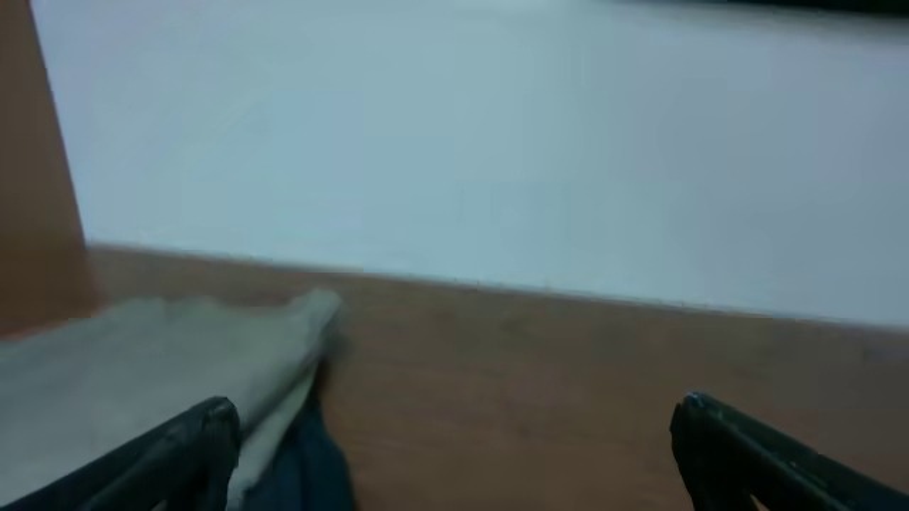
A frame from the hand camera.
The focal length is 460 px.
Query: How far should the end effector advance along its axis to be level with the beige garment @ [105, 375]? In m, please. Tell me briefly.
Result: Approx. 0.190 m.
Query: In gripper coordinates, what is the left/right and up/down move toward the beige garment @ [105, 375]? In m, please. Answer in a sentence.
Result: Go 0.258 m to the left and 0.154 m down.
